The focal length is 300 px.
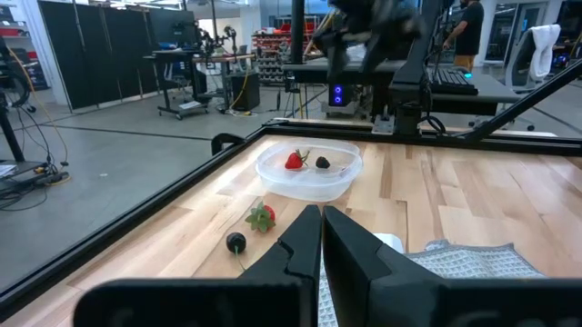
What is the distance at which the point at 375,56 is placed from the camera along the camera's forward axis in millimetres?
428

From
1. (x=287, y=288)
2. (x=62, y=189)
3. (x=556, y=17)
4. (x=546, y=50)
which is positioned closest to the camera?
(x=287, y=288)

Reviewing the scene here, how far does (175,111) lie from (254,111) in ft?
3.37

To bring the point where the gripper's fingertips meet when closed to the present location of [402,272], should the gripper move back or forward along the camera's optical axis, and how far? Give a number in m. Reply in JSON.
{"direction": "back", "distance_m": 0.050}

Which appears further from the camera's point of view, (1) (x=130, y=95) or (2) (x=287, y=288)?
(1) (x=130, y=95)

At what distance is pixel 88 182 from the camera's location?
7.359 ft

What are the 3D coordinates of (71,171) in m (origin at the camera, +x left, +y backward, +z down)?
(1.862, -2.442, 0.041)

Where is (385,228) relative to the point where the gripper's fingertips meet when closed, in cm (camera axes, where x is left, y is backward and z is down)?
(-11.3, -28.7, 6.5)

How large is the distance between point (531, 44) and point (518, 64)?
22.4 cm

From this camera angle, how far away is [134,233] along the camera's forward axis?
1.314 feet

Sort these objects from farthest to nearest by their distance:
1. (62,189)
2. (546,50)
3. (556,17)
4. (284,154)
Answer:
(556,17), (546,50), (62,189), (284,154)

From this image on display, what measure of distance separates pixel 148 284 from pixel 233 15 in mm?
5205

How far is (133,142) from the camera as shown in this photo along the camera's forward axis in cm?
308.2

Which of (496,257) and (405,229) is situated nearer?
(496,257)

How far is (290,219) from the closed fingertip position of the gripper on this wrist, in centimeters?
31.8

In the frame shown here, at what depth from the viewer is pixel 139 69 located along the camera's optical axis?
458.7 cm

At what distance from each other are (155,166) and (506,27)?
497.7 centimetres

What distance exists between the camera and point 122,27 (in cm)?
423.1

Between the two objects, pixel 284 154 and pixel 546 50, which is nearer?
pixel 284 154

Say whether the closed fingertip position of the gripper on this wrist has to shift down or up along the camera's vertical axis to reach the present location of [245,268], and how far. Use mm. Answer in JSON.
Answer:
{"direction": "down", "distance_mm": 97}

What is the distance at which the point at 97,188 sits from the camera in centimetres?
214.7

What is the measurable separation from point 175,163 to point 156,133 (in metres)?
1.03

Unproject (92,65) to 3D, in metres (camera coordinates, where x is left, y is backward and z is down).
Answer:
(2.782, -4.027, -1.390)

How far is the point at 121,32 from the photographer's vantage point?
13.886ft

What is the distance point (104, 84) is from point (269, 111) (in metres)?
2.46

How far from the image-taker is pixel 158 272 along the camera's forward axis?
1.093 feet

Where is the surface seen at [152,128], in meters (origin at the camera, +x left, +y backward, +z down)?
(1.676, -3.480, -0.449)
